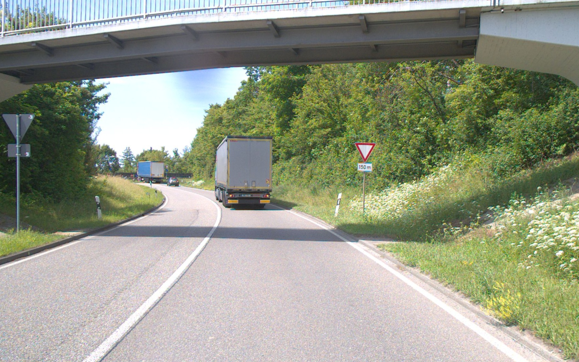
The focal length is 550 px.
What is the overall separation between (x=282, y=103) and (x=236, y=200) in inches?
1206

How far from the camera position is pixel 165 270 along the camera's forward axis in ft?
31.7

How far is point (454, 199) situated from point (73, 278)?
11023 millimetres

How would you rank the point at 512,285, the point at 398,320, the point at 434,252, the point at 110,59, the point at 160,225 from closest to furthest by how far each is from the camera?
the point at 398,320, the point at 512,285, the point at 434,252, the point at 110,59, the point at 160,225

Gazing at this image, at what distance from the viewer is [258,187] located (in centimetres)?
3018

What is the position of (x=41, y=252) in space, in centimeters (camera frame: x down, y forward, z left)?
(156, 1259, 566)

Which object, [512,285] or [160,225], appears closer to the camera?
[512,285]

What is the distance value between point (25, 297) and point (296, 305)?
3.74 metres

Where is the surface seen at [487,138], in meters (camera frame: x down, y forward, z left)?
(-1.56, 20.88, -7.60)

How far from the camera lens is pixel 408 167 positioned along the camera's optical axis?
78.6ft

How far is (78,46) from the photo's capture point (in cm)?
1540

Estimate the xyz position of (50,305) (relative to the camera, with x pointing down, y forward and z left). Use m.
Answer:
(1.53, 7.11, 3.08)

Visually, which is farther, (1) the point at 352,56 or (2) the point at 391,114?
(2) the point at 391,114

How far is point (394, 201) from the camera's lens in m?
19.3

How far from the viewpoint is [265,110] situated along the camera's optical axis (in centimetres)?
6806

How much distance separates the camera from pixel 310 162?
1890 inches

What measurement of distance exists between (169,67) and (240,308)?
1166 cm

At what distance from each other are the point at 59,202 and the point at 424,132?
17.2 metres

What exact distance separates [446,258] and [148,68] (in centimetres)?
1120

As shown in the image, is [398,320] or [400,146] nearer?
[398,320]

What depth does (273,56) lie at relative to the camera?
52.5 ft

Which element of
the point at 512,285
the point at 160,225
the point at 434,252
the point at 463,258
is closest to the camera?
the point at 512,285

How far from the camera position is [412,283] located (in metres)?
8.43
